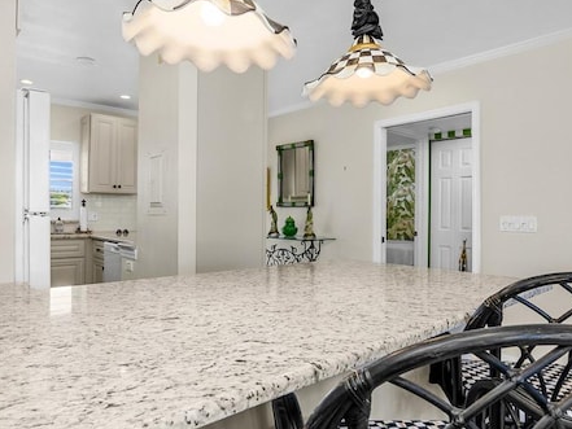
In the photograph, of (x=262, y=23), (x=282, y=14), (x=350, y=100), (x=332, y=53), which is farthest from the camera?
(x=332, y=53)

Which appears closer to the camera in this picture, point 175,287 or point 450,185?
point 175,287

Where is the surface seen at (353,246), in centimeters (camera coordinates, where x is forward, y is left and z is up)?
(443, -70, -34)

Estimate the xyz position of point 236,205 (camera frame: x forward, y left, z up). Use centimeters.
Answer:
(284, 33, 6)

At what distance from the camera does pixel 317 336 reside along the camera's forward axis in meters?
0.85

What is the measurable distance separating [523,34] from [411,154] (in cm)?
269

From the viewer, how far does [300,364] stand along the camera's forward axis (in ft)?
2.28

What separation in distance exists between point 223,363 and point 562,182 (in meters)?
3.08

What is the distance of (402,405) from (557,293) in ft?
7.49

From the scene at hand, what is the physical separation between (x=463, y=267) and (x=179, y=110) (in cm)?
377

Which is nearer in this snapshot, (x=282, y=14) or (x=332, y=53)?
(x=282, y=14)

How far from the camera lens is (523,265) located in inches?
124

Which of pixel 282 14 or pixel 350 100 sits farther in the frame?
pixel 282 14

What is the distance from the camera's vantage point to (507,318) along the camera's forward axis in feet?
10.9

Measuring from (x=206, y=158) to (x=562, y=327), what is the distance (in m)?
2.39

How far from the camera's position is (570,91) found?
2.94 metres

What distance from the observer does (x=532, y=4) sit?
8.47 ft

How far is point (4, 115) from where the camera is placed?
1.47 metres

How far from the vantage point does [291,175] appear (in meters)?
5.24

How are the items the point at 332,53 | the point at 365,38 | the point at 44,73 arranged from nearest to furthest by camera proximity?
the point at 365,38 → the point at 332,53 → the point at 44,73

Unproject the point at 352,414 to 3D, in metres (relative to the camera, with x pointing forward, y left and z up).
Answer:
(0.54, -0.08, -0.25)

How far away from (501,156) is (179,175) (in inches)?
95.3

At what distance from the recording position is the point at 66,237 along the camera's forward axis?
4.77m
